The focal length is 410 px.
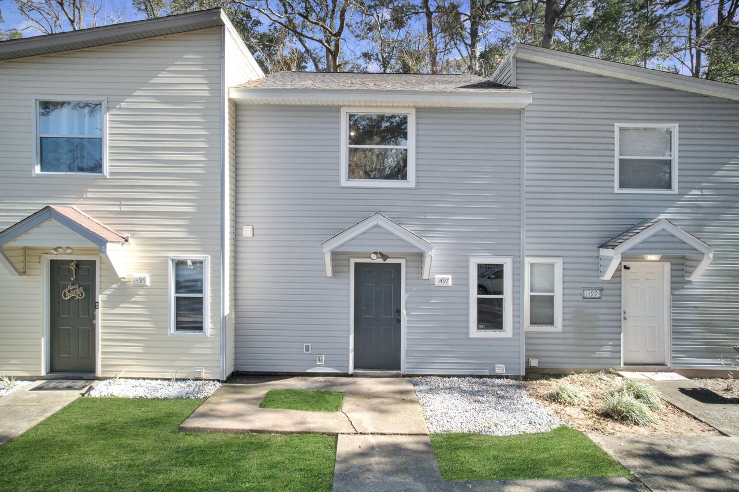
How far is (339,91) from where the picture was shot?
7383mm

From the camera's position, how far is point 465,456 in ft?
16.3

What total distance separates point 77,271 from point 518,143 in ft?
27.5

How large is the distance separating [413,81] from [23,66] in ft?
23.5

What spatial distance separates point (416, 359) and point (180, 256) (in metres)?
4.64

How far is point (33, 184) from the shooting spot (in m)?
7.17

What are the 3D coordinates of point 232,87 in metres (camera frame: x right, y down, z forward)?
(-2.44, -2.81, 7.36)

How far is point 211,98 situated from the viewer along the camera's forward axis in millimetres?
7242

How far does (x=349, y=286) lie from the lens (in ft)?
25.2

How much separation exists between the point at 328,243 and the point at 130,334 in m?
3.82

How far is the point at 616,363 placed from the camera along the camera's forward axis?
8.15 meters

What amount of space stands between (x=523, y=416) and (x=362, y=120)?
570cm

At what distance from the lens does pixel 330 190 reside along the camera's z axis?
7.70 metres

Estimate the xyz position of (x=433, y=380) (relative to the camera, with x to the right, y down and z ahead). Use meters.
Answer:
(1.18, 2.46, 7.57)

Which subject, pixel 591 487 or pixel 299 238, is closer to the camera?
pixel 591 487

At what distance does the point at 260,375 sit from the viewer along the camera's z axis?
770 centimetres

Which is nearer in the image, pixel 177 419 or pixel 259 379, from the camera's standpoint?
pixel 177 419

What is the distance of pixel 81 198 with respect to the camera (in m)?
7.23

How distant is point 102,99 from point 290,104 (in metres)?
3.22

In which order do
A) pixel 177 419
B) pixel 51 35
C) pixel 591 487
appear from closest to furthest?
1. pixel 591 487
2. pixel 177 419
3. pixel 51 35

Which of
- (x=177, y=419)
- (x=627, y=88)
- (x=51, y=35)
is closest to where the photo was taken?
(x=177, y=419)

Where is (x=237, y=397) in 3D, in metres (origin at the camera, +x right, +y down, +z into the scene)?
(-2.09, 2.40, 6.56)

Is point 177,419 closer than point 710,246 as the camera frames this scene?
Yes
